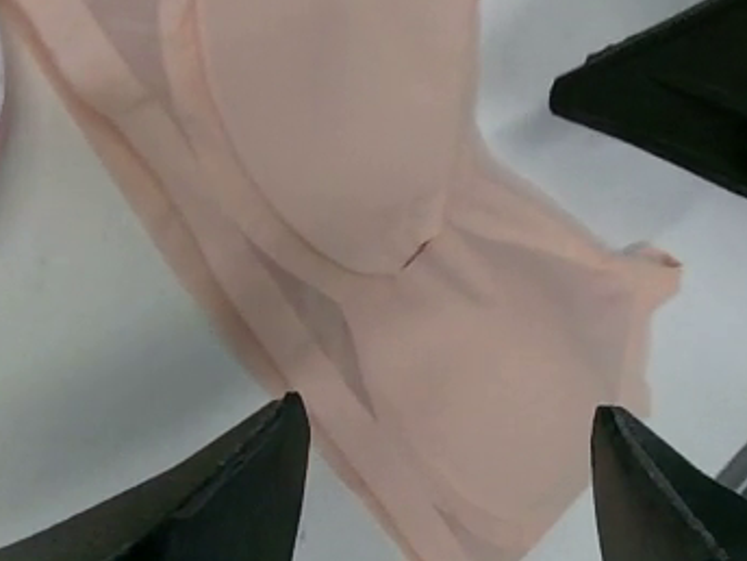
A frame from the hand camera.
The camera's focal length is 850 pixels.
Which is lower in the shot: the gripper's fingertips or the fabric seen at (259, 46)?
The gripper's fingertips
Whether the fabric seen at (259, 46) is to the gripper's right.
No
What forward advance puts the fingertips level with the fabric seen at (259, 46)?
Roughly 14.8 centimetres
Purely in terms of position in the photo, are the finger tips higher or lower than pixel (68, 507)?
Higher
